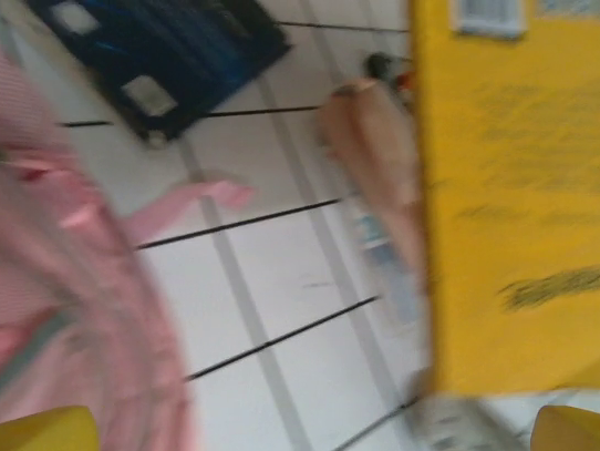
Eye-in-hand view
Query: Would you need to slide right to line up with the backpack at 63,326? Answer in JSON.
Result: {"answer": false}
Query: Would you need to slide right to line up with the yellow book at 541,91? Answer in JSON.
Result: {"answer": true}
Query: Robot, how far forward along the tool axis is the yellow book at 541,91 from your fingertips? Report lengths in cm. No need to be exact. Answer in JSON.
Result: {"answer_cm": 14}
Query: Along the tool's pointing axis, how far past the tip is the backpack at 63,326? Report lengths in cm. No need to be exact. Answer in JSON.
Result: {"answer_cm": 11}
